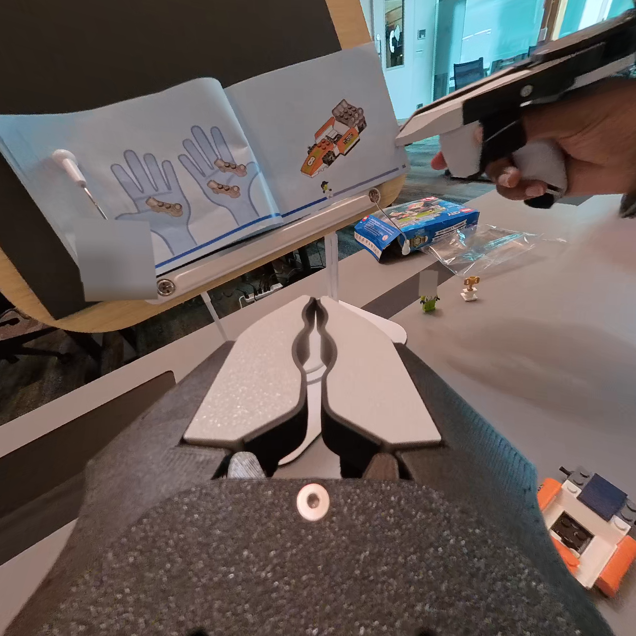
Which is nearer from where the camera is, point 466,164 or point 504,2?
point 466,164

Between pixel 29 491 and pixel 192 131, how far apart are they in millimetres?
375

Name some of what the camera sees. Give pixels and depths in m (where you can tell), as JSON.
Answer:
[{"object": "grey worktop", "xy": [516, 361], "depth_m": 0.279}, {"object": "clear plastic bag", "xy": [488, 247]}, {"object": "blue lego box", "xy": [420, 223], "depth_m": 0.474}, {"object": "small green-legged minifigure", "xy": [428, 302]}, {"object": "instruction booklet", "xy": [213, 161], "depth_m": 0.187}, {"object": "wire page holder", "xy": [74, 172]}]

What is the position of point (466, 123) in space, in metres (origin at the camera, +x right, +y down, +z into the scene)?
(0.110, -0.145, 0.198)

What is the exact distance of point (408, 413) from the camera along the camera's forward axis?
0.071 m

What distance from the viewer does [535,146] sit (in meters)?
0.211

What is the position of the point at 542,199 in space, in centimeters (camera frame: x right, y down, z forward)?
(20.1, -10.6, 23.9)

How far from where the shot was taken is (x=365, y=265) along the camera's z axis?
0.496 m

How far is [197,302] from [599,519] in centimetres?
209.6

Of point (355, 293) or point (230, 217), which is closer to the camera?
point (230, 217)

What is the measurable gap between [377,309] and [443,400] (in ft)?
1.056

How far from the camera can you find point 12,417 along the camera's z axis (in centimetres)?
137.0

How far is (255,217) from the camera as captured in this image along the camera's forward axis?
194 millimetres

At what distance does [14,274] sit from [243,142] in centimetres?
16.4

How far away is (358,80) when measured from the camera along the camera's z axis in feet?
0.767

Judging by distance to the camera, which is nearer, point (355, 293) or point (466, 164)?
point (466, 164)

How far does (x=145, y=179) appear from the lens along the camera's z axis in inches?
6.83

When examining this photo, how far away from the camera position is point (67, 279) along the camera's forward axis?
164 millimetres
